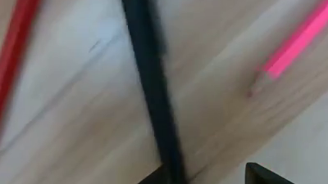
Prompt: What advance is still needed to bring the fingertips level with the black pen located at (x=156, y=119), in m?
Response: around 0.010 meters

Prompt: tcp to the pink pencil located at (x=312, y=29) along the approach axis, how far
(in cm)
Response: around 1.9 centimeters

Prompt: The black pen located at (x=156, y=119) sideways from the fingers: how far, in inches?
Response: left 0.8 inches

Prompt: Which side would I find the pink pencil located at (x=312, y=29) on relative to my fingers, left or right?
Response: right

